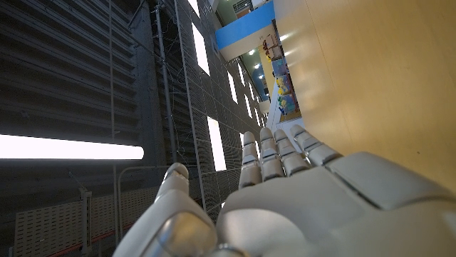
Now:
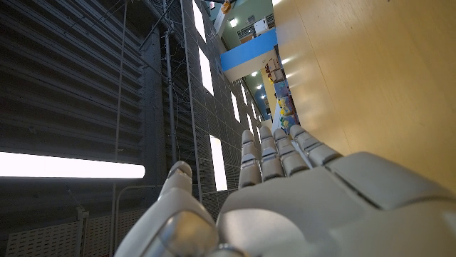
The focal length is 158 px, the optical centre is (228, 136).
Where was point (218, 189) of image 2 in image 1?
[217, 169]
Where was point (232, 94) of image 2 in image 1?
[229, 74]
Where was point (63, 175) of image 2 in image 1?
[62, 157]
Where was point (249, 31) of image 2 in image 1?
[246, 4]
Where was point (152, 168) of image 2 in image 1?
[151, 150]
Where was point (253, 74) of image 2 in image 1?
[250, 52]
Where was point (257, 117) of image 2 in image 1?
[255, 98]
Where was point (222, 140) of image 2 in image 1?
[220, 122]
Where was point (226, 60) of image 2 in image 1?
[222, 37]
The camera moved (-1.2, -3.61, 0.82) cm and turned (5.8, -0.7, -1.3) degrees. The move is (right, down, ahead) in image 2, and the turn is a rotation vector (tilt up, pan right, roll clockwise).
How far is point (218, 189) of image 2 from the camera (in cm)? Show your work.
Same point in image 1: (217, 169)
Lens distortion: small
Without the rotation = (217, 169) rotated by (-5.8, 0.7, 1.3) degrees = (218, 186)
Shift in y = 186 − 189 = -3 px, too small to triangulate
Depth by eye ≈ 365.4 cm
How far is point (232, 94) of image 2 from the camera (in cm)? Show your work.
Same point in image 1: (229, 74)
Lens distortion: small, but non-square pixels can throw off triangulation
Depth by eye ≈ 657.6 cm
